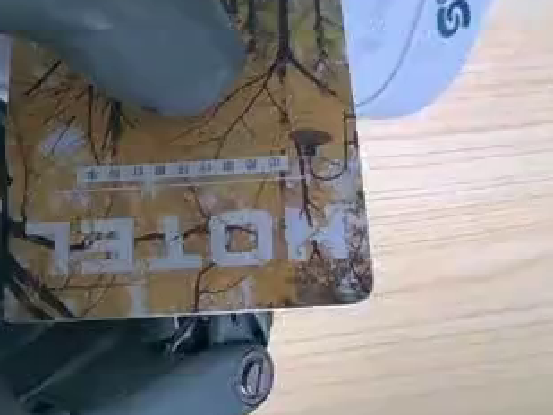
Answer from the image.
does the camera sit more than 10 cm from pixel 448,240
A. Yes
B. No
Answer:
A
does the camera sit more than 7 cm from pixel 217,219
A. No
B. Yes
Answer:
B
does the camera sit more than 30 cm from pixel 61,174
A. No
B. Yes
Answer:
A
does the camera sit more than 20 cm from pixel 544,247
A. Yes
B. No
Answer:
A
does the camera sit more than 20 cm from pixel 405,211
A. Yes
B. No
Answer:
A
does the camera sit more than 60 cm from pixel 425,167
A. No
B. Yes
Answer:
A
